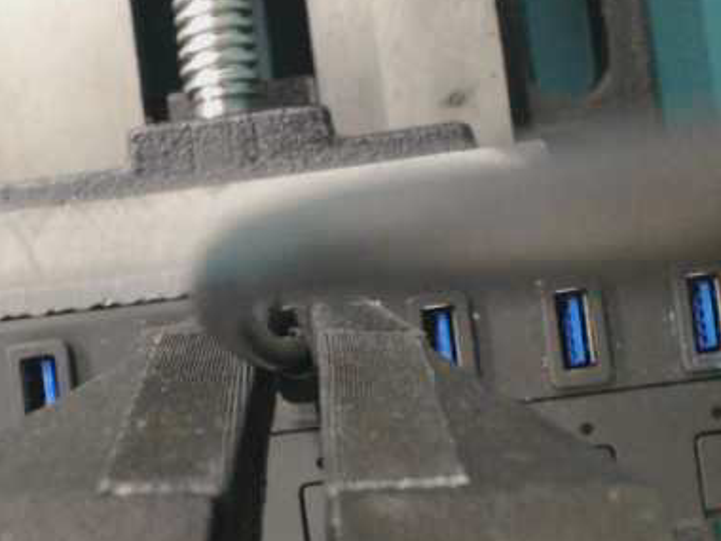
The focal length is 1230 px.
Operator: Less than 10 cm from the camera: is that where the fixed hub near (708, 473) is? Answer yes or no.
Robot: no
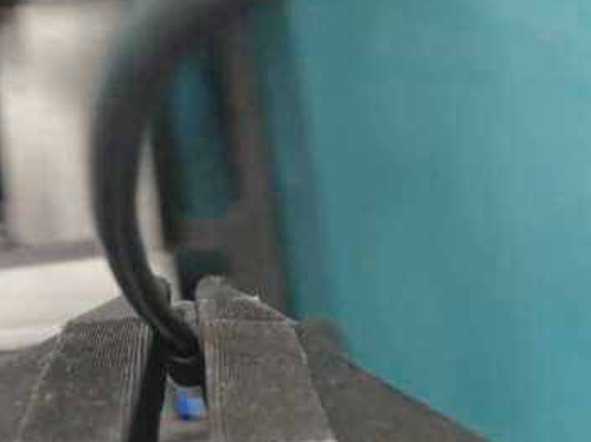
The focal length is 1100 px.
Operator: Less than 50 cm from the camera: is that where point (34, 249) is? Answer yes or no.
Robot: yes
